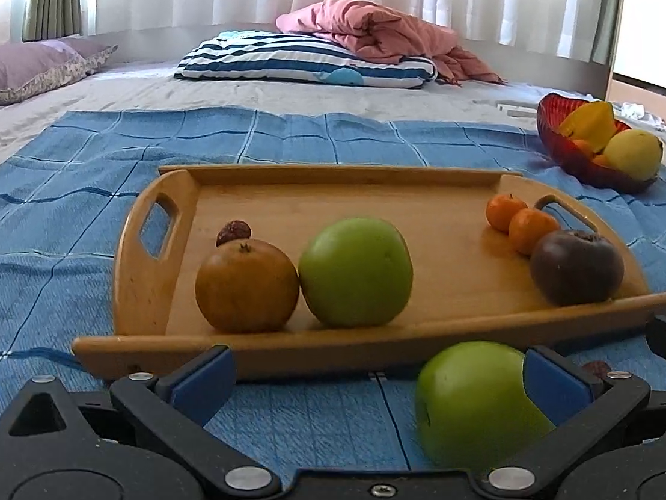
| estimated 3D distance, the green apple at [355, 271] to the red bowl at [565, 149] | 47.7 cm |
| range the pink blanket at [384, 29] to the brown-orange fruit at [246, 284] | 108.1 cm |
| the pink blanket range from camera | 111.2 cm |
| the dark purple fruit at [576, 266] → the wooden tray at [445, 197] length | 19.0 cm |
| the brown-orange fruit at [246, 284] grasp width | 5.0 cm |
